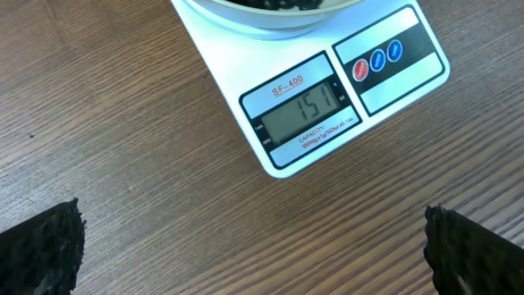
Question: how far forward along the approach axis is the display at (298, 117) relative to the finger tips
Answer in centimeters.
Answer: 14.3 cm

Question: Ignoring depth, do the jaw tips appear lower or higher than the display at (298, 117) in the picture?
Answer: Lower

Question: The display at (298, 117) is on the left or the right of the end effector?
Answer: Right

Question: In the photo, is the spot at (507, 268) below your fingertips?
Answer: Yes

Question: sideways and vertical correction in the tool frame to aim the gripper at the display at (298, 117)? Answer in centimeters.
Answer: Right 2.4 cm / down 4.9 cm

